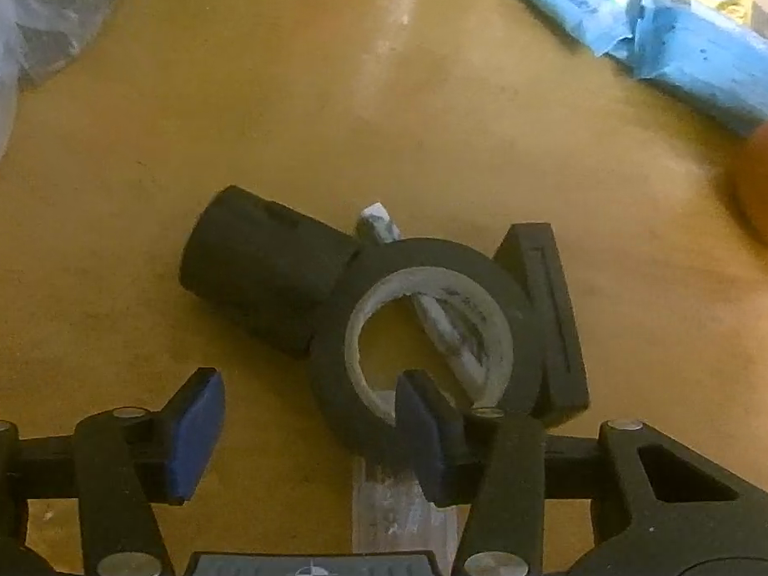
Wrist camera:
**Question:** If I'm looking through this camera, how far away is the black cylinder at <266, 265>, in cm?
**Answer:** Its depth is about 18.0 centimetres.

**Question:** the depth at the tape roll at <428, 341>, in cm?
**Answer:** About 21.5 centimetres from the camera.

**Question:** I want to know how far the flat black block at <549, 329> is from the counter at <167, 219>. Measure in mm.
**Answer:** My estimate is 140 millimetres.

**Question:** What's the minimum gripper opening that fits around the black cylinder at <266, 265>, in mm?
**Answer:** I'd put it at 46 millimetres.

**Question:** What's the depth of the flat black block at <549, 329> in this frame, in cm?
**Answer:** It's about 19.0 centimetres away.

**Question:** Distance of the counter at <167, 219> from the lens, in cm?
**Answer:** Roughly 22.4 centimetres from the viewpoint.

